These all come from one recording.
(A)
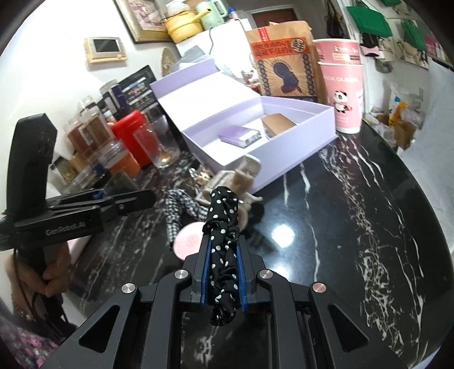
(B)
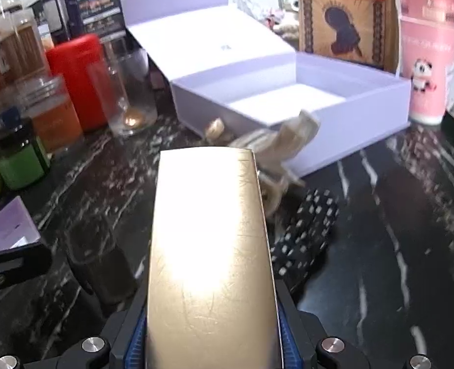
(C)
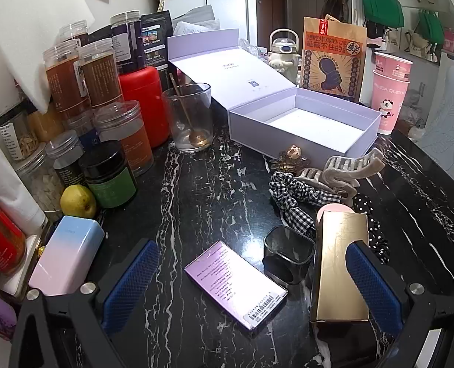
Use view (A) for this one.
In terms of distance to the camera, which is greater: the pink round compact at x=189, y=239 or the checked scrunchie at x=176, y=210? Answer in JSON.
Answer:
{"value": "checked scrunchie"}
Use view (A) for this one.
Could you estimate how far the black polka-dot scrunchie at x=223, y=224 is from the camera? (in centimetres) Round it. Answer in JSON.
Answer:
{"value_cm": 12}
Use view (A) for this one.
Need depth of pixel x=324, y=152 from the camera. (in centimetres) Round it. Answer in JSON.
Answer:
{"value_cm": 24}
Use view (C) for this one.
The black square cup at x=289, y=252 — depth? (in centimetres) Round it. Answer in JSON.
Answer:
{"value_cm": 18}
